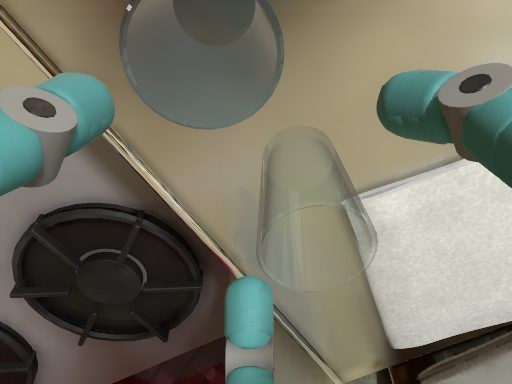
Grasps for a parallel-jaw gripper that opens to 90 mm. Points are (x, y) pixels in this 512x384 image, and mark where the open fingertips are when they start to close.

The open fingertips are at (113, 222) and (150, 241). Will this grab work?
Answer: Yes

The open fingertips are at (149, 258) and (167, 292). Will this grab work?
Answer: Yes

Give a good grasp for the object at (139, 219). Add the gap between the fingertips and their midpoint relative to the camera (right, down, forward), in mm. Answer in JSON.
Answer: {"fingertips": [[114, 234], [141, 245]], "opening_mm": 30, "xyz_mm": [-134, 51, 467]}

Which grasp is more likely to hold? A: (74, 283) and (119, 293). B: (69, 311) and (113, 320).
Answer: B

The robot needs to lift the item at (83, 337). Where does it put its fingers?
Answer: [[80, 312], [103, 319]]

